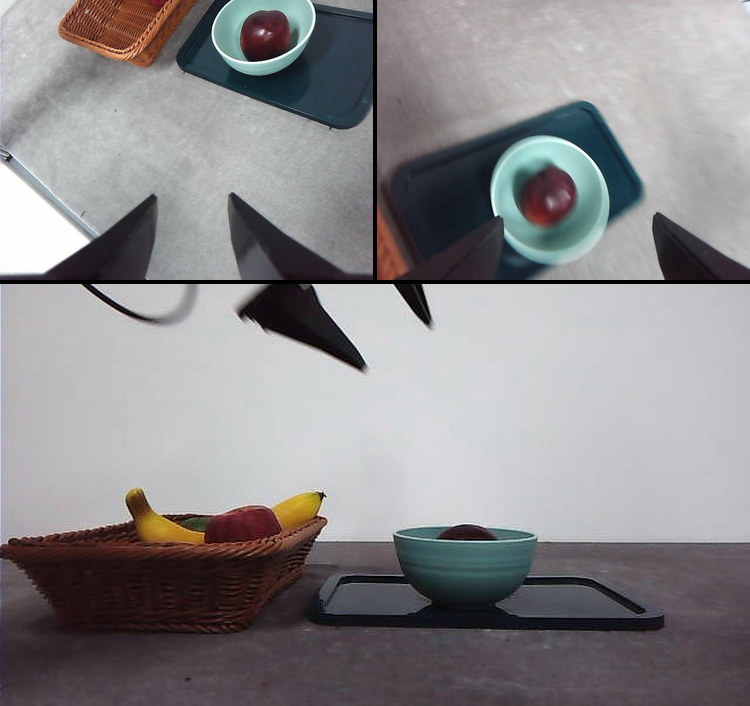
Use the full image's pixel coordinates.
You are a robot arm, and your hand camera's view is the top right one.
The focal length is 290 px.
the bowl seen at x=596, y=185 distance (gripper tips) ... 20.4 centimetres
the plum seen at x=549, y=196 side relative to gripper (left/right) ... left
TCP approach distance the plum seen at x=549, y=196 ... 15.4 centimetres
